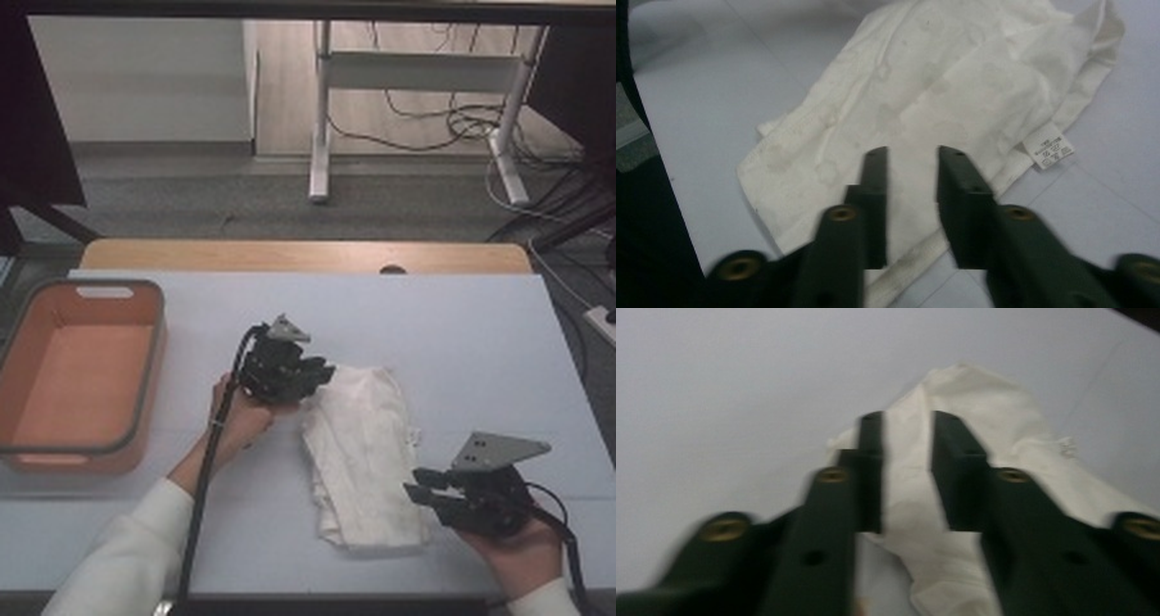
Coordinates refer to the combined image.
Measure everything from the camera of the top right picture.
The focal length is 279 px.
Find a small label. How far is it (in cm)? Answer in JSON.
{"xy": [1050, 153], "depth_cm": 15.8}
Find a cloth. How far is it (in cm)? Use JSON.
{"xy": [950, 82], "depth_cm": 16.4}
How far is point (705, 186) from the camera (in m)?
0.179
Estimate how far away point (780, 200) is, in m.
0.156
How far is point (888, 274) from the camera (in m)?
0.140
